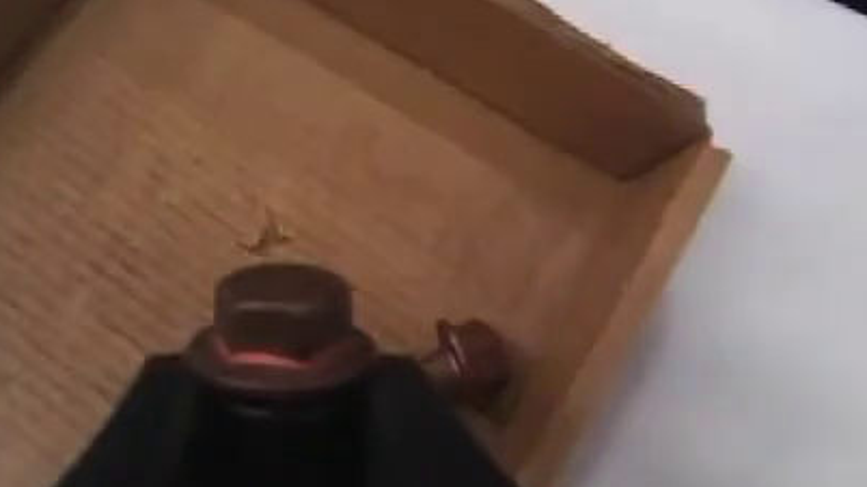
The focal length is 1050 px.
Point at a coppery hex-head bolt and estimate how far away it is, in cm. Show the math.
Pixel: (274, 307)
Endpoints: (214, 311), (352, 311)
Span in pixels = 352 − 214 = 138 px
Physical span ≈ 1.5 cm
Depth = focal length × physical span ÷ span in pixels = 1050 × 1.5 ÷ 138 = 11.4 cm
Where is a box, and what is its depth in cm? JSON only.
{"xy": [175, 67], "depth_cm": 25.9}
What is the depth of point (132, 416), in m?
0.099
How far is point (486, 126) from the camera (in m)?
0.248
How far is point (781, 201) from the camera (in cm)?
24.2
